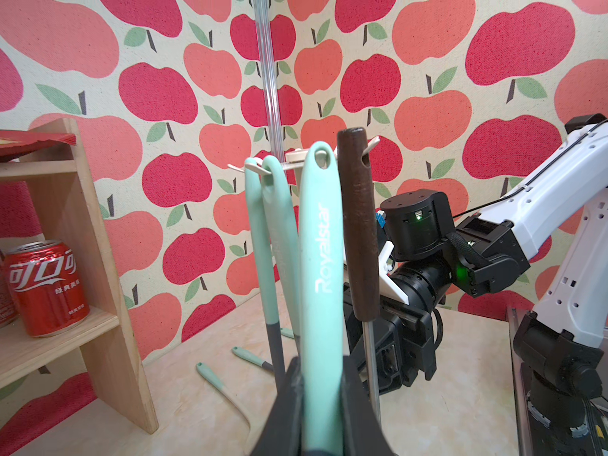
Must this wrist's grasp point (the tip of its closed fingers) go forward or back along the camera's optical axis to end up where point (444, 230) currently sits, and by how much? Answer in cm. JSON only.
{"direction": "forward", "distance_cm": 16.7}

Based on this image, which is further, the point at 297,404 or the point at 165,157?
the point at 165,157

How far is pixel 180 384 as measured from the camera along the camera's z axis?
556 millimetres

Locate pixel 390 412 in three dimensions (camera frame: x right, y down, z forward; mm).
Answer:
(148, 293, 429)

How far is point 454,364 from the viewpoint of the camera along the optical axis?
1.645 ft

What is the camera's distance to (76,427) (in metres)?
0.50

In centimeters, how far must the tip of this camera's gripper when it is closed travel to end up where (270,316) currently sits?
10.3

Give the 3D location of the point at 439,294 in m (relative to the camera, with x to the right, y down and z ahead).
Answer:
(0.146, 0.067, 0.267)

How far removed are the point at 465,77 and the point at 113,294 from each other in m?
0.81

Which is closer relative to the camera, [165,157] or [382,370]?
[382,370]

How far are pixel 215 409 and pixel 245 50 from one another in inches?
37.12

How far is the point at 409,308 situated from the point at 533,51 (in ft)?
2.09

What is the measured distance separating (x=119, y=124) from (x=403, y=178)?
28.20 inches

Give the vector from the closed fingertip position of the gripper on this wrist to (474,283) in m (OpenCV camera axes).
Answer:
(0.172, 0.006, 0.160)

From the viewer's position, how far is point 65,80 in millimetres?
528

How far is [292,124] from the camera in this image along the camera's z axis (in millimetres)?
911

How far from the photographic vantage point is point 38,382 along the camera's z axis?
1.689ft

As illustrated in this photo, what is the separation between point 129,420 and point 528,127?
3.222 feet

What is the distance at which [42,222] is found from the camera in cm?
46.5

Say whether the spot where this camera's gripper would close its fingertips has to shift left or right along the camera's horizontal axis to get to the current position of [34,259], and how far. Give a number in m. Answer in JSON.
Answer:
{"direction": "left", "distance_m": 0.349}

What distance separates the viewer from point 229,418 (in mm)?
466

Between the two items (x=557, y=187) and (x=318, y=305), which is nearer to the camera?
(x=318, y=305)

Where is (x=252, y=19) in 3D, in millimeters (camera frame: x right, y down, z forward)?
(-173, -666, 872)

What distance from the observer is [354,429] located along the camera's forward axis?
63mm

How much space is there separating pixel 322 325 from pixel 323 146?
0.06m

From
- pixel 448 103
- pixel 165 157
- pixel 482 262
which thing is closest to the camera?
pixel 482 262

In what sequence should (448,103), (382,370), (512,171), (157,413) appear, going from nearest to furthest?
(382,370), (157,413), (512,171), (448,103)
